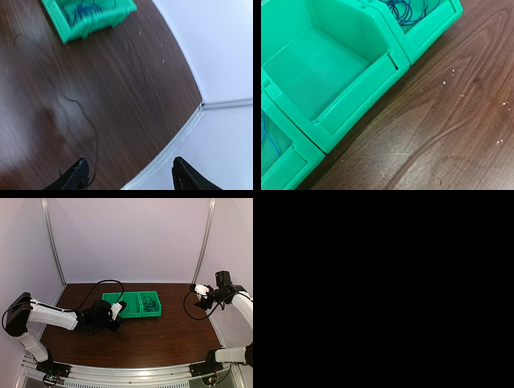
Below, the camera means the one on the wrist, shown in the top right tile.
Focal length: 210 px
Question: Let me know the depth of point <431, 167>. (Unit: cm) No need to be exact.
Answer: 19

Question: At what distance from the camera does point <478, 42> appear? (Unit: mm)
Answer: 269

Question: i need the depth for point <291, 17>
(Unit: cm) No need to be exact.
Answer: 25

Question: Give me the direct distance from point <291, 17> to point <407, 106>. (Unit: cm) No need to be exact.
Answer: 19

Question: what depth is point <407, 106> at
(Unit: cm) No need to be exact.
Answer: 23

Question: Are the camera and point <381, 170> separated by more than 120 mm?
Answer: Yes

